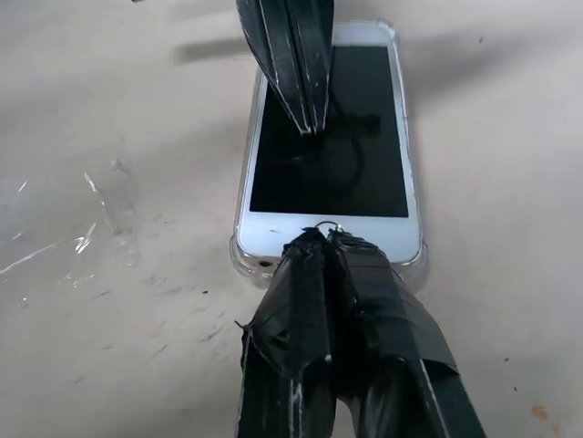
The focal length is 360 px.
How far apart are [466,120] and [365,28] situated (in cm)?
5.9

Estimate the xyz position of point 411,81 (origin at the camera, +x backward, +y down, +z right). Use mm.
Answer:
(-143, -55, 50)

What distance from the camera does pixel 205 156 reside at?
13.2 centimetres

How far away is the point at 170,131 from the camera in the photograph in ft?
0.45

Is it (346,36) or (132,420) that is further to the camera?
(346,36)

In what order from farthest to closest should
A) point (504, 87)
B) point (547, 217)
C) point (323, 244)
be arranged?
point (504, 87), point (547, 217), point (323, 244)

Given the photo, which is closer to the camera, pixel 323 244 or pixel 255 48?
pixel 323 244

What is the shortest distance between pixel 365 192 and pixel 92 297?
93mm

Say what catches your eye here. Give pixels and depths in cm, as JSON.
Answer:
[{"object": "white smartphone", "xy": [328, 137], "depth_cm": 12.8}]

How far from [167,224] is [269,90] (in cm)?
6.4

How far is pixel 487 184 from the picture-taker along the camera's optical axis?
122mm

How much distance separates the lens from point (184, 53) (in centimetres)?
15.6

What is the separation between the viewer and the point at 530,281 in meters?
0.11

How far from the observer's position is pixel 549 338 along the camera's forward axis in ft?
0.32

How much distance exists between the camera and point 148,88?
0.15 m

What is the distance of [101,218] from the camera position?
12.3cm

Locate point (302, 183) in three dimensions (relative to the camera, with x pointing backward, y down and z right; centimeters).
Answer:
(-12.0, -1.2, 0.5)

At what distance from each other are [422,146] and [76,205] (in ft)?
0.41
